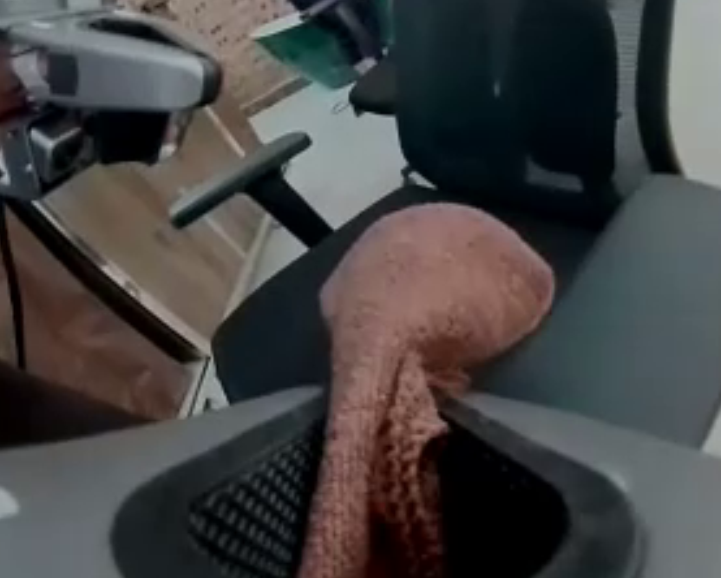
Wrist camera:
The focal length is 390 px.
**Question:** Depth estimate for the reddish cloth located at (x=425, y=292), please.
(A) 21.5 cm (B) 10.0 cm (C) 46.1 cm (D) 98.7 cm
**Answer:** (B)

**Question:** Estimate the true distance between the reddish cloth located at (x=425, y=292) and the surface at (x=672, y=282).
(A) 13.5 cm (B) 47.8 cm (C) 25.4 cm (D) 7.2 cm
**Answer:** (A)

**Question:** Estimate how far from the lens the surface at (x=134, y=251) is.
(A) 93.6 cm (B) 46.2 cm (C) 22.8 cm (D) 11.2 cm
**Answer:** (A)

